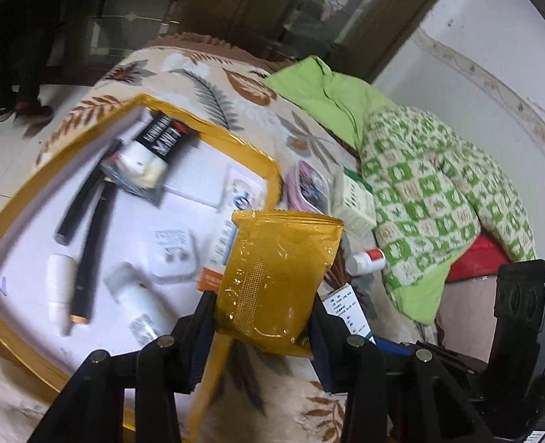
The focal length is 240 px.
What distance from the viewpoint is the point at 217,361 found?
0.153 m

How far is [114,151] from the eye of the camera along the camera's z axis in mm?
220

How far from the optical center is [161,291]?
185mm

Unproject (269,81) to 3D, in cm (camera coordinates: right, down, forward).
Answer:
(-0.4, -36.4, 54.3)

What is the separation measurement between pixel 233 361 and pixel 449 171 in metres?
0.491

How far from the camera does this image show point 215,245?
0.724ft

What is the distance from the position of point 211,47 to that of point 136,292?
698mm

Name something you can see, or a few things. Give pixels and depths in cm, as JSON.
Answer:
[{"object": "glossy yellow foil packet", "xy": [278, 270], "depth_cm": 11.2}]

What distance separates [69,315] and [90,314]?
0.020 metres

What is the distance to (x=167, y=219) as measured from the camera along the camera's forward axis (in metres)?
0.227

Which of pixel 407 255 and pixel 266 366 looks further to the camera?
pixel 407 255

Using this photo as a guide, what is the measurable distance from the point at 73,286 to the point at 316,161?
0.419m

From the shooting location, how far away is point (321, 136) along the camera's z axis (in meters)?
0.505

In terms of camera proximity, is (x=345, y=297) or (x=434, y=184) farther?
(x=434, y=184)

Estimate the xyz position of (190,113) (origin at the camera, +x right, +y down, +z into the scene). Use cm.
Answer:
(-10.7, -14.4, 27.9)

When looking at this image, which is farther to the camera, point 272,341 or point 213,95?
point 213,95

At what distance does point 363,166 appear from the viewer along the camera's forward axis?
45.9cm

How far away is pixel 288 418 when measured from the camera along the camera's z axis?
0.567 ft
